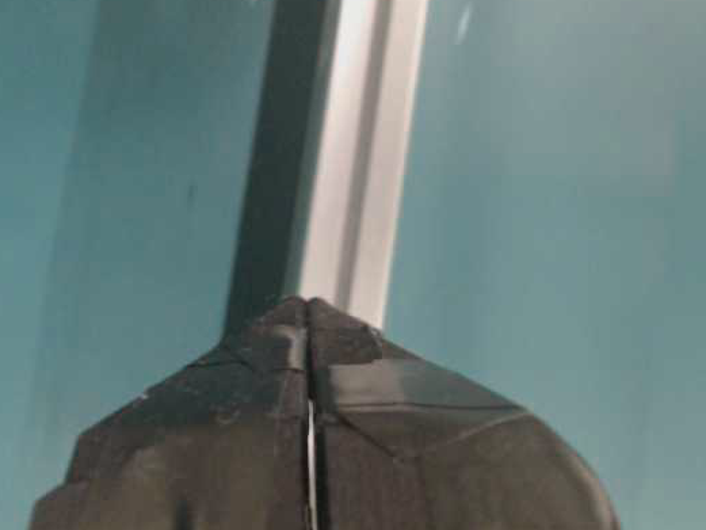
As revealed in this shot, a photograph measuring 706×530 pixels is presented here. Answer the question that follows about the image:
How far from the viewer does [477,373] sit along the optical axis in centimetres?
34.9

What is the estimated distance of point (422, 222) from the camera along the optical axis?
353 mm

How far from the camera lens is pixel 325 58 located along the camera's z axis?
13.57 inches

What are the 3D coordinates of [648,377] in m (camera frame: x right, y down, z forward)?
(0.121, 0.046, 0.356)

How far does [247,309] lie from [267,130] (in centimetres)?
7.2

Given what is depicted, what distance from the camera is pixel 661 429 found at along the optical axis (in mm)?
353

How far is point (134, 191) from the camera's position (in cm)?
33.6

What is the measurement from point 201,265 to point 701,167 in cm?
21.7

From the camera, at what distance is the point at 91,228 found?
0.330 meters

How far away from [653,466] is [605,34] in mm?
185

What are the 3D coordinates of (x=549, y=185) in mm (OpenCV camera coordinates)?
(82, -33, 364)

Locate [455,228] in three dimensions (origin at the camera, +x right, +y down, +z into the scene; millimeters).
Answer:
(42, -15, 355)

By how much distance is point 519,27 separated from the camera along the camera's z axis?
0.376 metres

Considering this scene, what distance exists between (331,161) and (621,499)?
17.8cm

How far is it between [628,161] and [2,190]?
0.838ft

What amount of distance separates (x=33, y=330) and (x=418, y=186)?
16.2 cm

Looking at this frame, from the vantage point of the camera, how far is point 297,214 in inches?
13.40

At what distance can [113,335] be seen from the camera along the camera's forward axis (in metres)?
0.327
